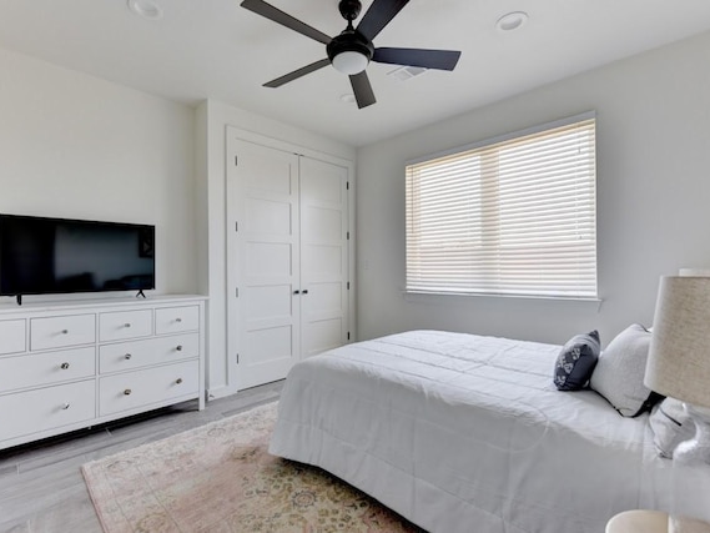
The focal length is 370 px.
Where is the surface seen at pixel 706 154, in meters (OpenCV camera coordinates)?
(2.33, -0.74, 2.50)

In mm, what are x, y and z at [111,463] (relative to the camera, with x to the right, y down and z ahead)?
(-1455, 1177, 2147)

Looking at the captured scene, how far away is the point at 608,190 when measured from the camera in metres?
2.88

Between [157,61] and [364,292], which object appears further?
[364,292]

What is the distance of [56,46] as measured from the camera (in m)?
2.51

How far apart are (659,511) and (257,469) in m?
1.83

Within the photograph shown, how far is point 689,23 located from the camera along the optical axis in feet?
7.90

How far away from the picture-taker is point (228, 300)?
3.44 meters

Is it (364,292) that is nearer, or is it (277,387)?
(277,387)

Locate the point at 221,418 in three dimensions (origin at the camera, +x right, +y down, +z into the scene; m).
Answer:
(-1.06, 1.20, 2.86)

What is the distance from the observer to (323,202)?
4.31 m

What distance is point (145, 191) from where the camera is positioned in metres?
3.22

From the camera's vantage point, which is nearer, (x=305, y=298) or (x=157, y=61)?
(x=157, y=61)

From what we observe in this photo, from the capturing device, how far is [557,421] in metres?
1.34

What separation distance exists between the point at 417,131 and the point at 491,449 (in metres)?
3.48

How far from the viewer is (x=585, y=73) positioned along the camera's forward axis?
9.77 feet

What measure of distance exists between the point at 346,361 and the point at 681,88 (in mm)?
2939

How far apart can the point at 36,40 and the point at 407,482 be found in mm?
3552

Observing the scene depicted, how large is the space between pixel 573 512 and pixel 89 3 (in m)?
3.34

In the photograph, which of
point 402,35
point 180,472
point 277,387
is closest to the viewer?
point 180,472

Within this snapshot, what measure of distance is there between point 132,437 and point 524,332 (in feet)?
10.5

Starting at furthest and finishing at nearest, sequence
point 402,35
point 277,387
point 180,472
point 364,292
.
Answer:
point 364,292
point 277,387
point 402,35
point 180,472

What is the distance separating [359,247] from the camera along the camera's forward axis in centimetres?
469
